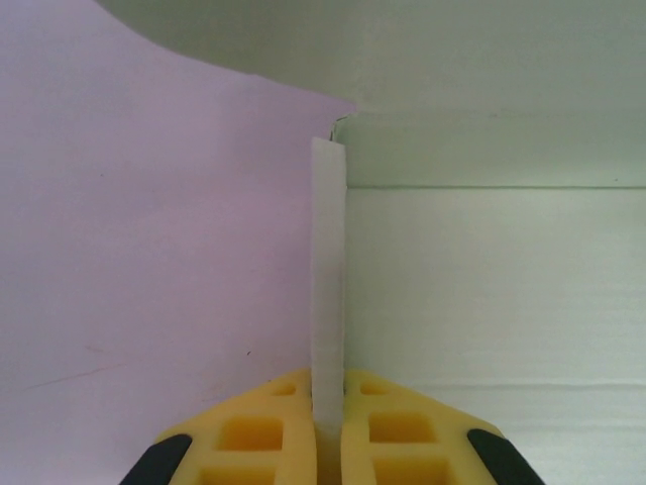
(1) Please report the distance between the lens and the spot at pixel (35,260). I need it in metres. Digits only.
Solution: 0.11
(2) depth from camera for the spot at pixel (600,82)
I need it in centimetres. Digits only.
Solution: 11
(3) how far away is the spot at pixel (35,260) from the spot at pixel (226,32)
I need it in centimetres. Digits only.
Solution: 8
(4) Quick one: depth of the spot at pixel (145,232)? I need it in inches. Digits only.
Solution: 4
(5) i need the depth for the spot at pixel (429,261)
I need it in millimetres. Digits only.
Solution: 109
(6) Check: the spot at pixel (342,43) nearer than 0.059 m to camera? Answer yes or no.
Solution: no
